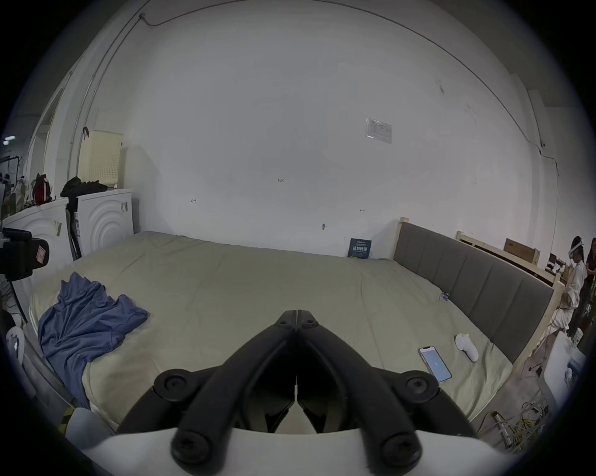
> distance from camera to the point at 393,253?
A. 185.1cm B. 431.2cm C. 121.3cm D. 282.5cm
C. 121.3cm
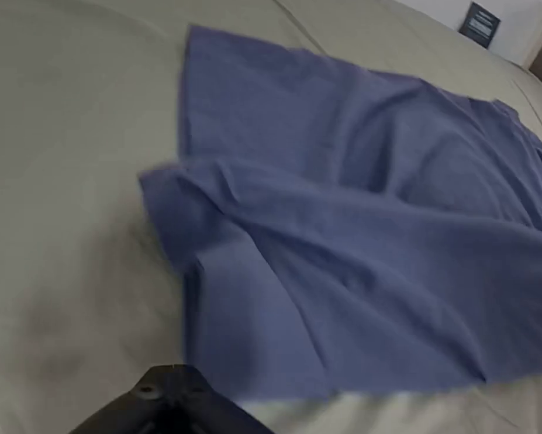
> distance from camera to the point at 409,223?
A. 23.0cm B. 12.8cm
A. 23.0cm
